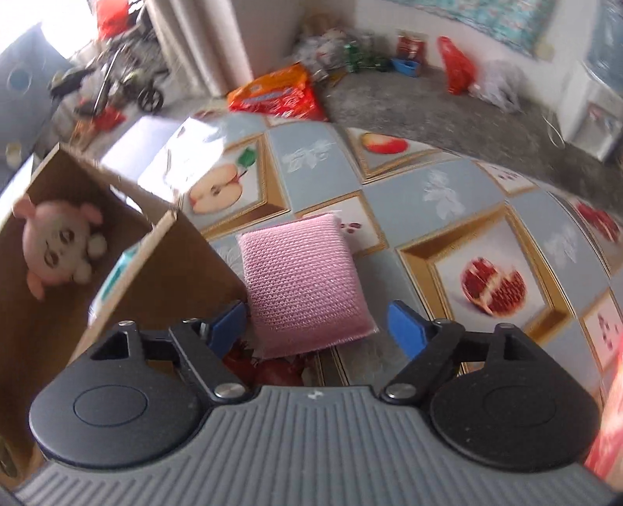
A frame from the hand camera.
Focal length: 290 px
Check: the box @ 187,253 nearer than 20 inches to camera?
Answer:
Yep.
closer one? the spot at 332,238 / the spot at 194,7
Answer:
The spot at 332,238.
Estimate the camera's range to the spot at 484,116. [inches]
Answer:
43.5 inches.
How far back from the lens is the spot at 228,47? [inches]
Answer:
47.8 inches.
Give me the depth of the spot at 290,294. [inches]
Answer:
8.5 inches.
